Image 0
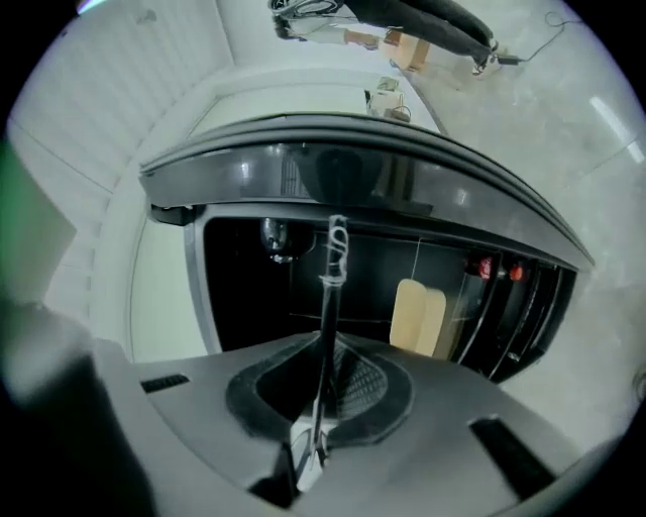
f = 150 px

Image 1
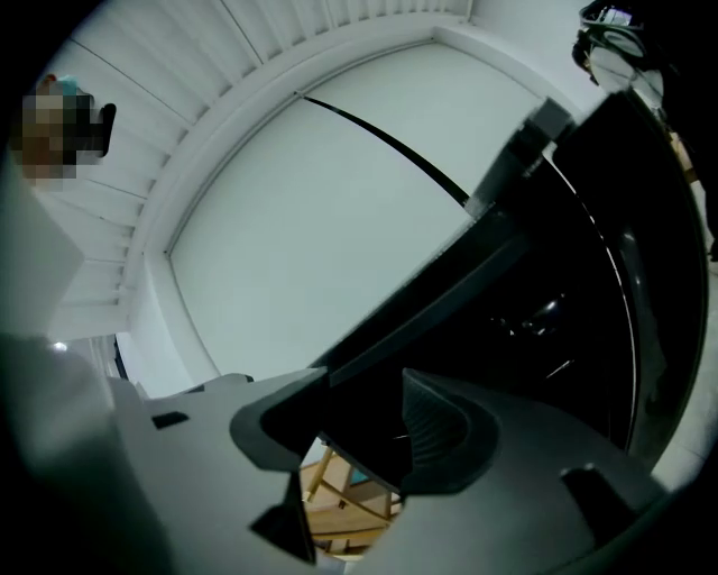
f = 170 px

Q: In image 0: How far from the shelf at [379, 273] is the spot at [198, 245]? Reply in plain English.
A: 18.4 in or so.
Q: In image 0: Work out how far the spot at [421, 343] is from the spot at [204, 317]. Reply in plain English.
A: roughly 13.7 in
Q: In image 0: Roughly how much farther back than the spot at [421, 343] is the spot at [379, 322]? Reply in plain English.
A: Just about 11.2 in.
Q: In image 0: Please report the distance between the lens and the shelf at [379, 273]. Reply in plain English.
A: I'd estimate 18.9 in.
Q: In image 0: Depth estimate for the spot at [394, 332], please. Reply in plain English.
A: Roughly 12.5 in.
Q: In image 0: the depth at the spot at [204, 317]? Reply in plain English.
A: It's roughly 6.8 in from the lens.
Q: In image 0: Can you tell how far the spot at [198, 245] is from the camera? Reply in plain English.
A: Roughly 5.9 in from the viewpoint.
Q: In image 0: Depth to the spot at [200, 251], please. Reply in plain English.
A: 5.9 in, roughly.
